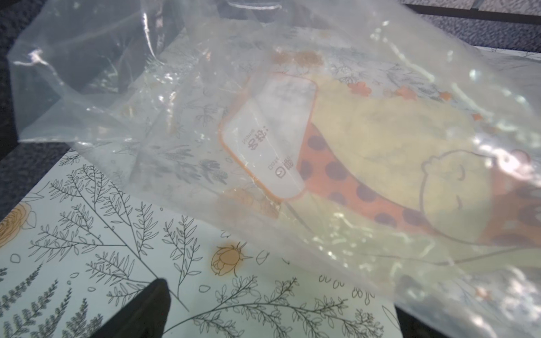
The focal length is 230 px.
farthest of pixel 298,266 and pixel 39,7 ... pixel 39,7
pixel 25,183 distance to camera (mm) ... 239
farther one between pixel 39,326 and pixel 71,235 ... pixel 71,235
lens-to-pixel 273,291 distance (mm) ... 153
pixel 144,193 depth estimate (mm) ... 194
